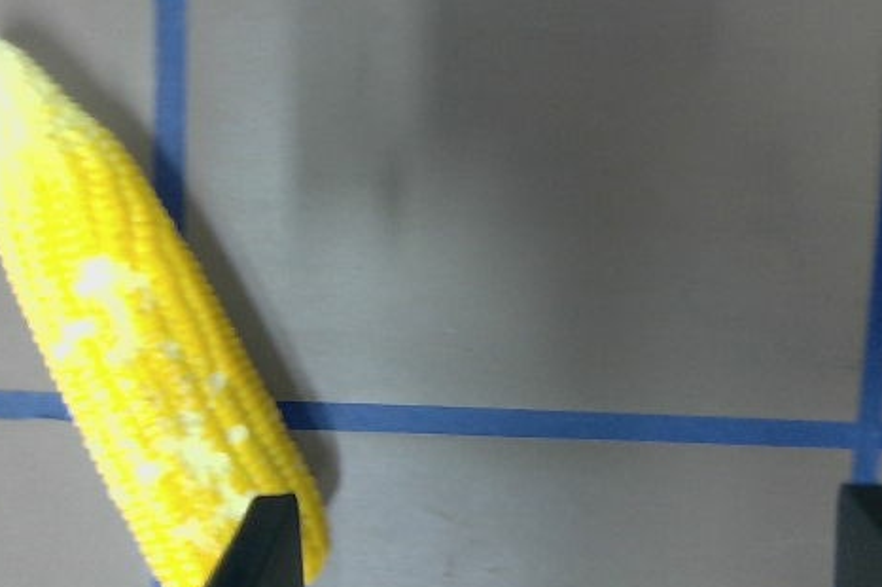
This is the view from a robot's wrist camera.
**Which gripper-frame move puts the fingers right at the corn located at (129,362)? I need it in metres.**
Left: 0.115 meters / up: 0.001 meters / forward: 0.085 meters.

